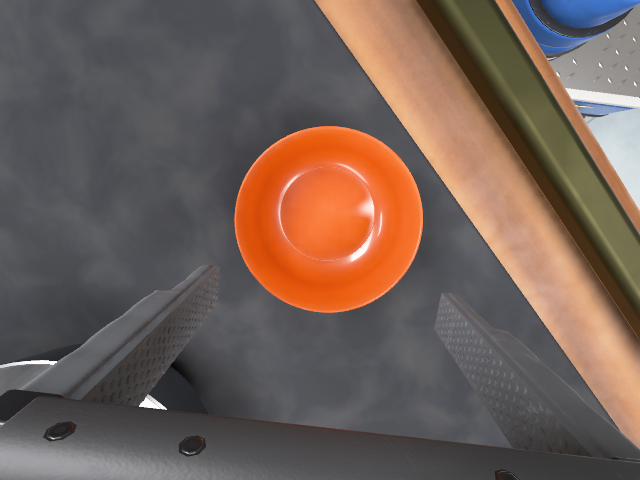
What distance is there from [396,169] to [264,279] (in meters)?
0.107

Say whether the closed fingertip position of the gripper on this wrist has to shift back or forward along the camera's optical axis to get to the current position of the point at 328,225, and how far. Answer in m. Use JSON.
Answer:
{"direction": "forward", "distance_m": 0.050}

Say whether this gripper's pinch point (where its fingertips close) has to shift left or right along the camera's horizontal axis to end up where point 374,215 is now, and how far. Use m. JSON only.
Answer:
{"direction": "right", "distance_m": 0.035}

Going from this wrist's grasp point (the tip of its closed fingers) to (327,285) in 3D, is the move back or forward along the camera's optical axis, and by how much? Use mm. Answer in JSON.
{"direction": "forward", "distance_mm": 42}

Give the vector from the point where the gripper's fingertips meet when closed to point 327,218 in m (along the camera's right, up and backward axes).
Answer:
(0.001, 0.050, -0.049)

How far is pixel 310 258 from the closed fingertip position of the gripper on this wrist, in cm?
6.0

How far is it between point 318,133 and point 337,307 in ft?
0.355

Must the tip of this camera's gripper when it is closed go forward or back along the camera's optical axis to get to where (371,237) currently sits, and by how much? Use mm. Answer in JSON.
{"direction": "forward", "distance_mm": 50}

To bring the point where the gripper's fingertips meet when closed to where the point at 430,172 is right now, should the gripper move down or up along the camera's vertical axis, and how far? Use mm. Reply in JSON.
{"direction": "up", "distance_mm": 83}

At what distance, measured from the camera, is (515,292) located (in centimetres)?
27.3

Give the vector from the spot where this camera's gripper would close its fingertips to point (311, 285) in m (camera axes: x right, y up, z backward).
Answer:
(-0.011, 0.002, -0.040)

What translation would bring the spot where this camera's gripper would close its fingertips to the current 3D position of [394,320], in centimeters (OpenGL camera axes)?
(5.4, -3.0, -7.2)

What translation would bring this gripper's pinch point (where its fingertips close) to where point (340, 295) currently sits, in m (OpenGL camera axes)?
(0.009, -0.003, -0.030)

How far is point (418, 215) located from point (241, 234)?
10.9 centimetres

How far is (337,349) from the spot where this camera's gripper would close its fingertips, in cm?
9.5

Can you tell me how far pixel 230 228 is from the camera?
26.3 cm

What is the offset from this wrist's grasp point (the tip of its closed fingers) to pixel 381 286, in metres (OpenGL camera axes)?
(0.035, 0.004, -0.019)

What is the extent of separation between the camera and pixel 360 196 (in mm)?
251

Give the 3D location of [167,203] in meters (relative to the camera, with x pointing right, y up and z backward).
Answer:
(-0.113, 0.027, -0.260)

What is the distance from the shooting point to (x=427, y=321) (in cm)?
27.8
